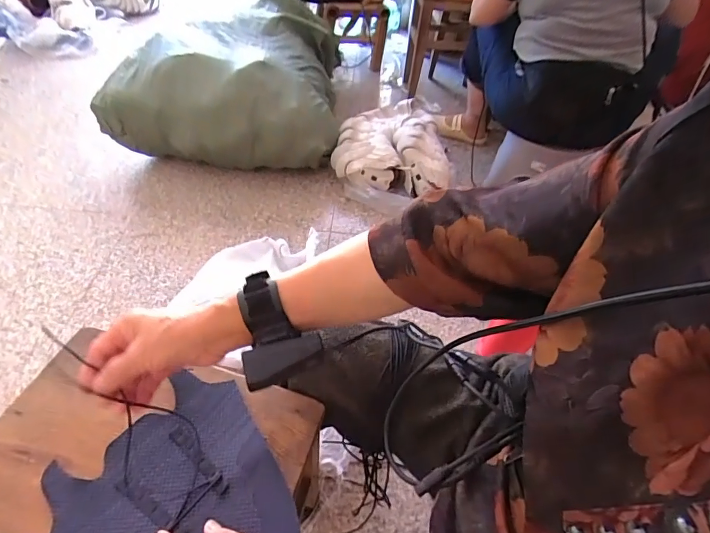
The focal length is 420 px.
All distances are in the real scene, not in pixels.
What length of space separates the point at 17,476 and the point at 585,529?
0.499 meters

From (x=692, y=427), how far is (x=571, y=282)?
92 millimetres

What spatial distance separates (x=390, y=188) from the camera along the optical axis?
1.346 metres

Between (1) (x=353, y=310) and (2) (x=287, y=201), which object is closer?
(1) (x=353, y=310)

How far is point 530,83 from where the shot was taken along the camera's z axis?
1.155 meters

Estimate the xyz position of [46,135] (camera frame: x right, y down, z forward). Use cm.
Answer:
(-113.6, -48.3, 153.1)

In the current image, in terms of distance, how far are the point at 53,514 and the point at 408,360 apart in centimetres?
37.8

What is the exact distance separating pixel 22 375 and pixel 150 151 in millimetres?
775

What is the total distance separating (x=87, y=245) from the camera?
114.5 cm

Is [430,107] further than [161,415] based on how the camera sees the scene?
Yes

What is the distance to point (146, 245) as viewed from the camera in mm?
1154

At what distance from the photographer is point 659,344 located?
0.209m

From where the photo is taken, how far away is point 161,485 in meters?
0.410

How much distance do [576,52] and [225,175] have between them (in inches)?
42.87

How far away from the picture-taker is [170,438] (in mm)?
441

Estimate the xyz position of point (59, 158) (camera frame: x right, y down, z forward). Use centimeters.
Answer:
(-101.1, -36.9, 142.2)

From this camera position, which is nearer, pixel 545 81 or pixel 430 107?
pixel 545 81

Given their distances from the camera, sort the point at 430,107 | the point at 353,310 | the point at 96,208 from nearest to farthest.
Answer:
the point at 353,310, the point at 96,208, the point at 430,107

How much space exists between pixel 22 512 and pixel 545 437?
1.530ft

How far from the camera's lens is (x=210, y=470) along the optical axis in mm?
422

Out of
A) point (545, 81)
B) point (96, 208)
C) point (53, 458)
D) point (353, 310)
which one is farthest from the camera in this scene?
point (96, 208)

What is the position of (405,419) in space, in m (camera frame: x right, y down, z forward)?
(0.057, 0.172, 0.470)

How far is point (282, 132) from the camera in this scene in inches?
47.84
